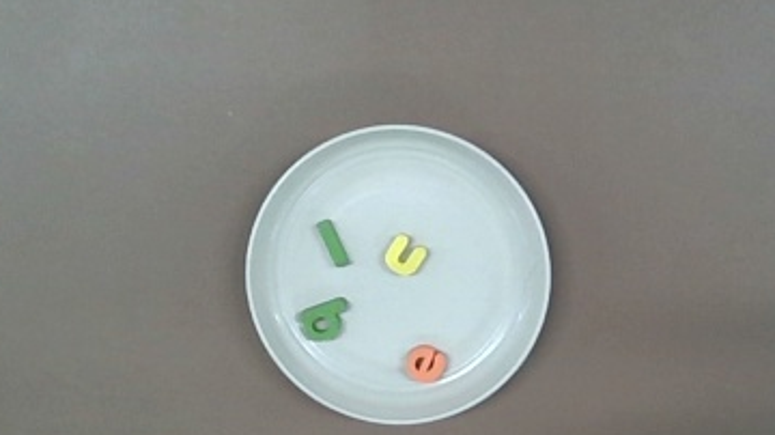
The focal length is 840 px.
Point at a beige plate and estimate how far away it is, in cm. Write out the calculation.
Location: (472, 218)
Endpoints: (290, 167), (505, 382)
Apparent size = √((505 - 290)² + (382 - 167)²) = 304 px
Real size ≈ 20.0 cm
Distance = focal length · real size / apparent size = 840 · 20.0 / 304 = 55.3 cm
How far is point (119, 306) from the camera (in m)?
0.574
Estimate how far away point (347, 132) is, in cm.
54.8
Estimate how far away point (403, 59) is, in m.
0.538
